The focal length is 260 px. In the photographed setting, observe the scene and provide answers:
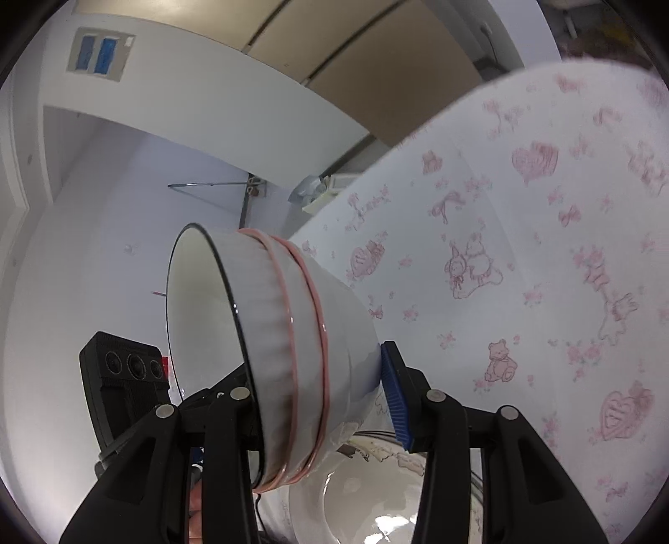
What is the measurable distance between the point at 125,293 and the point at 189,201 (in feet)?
4.20

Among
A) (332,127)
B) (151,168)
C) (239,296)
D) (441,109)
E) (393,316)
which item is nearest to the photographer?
(239,296)

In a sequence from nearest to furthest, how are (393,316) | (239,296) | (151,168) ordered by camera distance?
(239,296) → (393,316) → (151,168)

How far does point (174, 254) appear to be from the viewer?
4.57 inches

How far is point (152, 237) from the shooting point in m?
2.14

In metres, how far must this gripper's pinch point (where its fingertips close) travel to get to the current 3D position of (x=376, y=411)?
0.12

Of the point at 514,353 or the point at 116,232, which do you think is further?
the point at 116,232

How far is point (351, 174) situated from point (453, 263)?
1.40 metres

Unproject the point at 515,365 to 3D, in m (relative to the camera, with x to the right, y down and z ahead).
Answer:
(0.123, 0.058, 0.135)

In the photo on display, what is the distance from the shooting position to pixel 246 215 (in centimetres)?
295.8

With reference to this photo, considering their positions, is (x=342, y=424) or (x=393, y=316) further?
(x=393, y=316)

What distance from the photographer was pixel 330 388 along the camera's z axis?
7.6 centimetres

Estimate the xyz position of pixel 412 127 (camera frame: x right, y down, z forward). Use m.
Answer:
(0.322, -0.616, 0.874)

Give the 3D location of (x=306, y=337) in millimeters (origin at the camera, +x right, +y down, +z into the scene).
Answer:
(-8, 17, 76)

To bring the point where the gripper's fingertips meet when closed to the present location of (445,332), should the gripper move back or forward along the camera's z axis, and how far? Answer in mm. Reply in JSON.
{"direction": "forward", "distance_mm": 55}

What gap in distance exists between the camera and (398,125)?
0.87 meters

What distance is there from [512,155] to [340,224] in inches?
8.51

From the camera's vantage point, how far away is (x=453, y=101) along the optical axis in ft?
2.41

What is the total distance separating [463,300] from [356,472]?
17.2cm

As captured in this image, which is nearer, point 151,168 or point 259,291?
point 259,291

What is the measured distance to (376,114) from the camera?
825 millimetres

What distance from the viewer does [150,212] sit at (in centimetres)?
217.2

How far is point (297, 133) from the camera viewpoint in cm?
140.9

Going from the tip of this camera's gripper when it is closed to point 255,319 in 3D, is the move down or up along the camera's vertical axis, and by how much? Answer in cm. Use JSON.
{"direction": "up", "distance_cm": 2.6}

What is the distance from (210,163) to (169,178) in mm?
594

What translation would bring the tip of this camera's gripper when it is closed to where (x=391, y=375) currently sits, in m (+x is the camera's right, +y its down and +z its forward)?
(0.021, 0.000, -0.037)

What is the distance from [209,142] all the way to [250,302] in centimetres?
176.8
